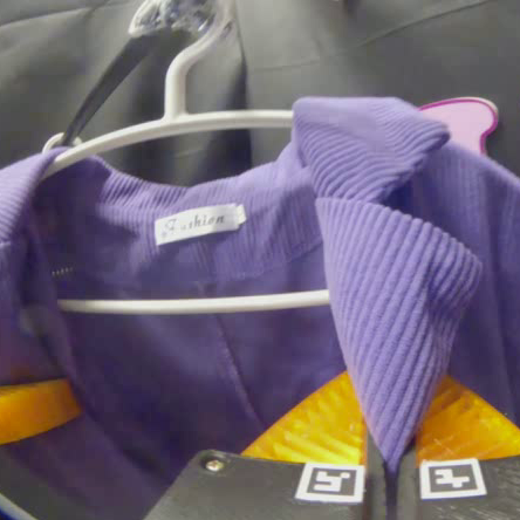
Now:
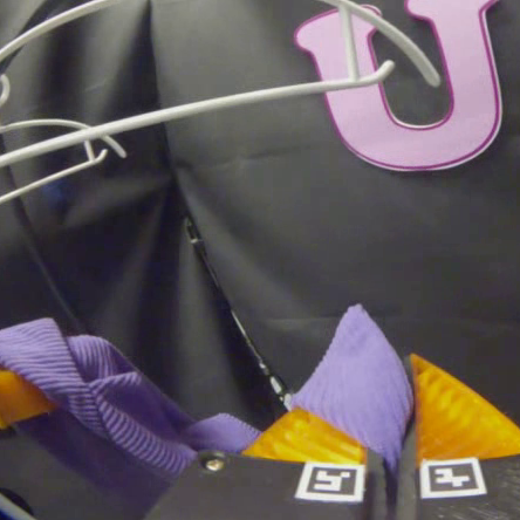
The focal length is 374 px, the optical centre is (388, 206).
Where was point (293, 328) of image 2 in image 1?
hidden
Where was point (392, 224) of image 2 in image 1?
hidden
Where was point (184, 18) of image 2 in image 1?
[281, 90]
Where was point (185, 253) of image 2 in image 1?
hidden
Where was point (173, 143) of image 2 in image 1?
hidden
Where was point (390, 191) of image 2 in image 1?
hidden
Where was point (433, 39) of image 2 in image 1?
out of view
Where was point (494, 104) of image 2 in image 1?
out of view
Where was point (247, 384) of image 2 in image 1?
hidden
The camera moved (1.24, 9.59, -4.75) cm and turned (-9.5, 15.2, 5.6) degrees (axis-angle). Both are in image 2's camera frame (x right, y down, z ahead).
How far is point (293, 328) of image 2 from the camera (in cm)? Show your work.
In image 1: hidden, so can't triangulate
Estimated depth ≈ 73.0 cm
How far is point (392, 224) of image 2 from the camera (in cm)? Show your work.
In image 1: hidden, so can't triangulate
Estimated depth ≈ 57.8 cm
